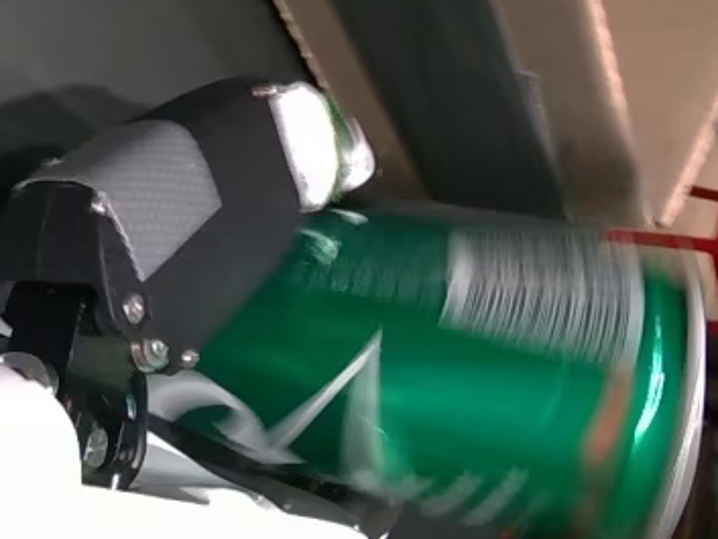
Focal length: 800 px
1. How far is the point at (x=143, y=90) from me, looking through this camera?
Approximately 19.8cm
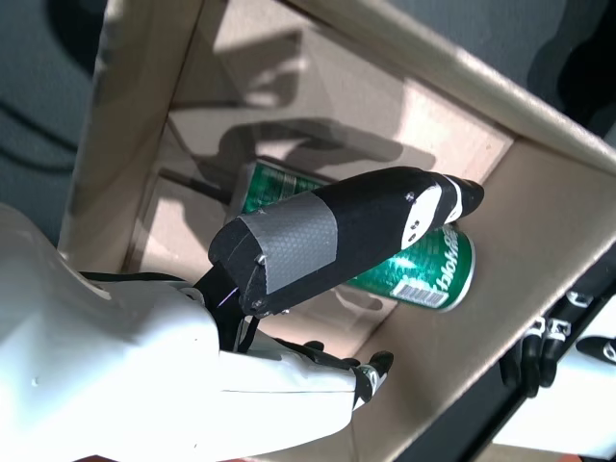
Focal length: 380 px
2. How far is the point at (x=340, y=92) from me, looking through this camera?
Approximately 20.7cm
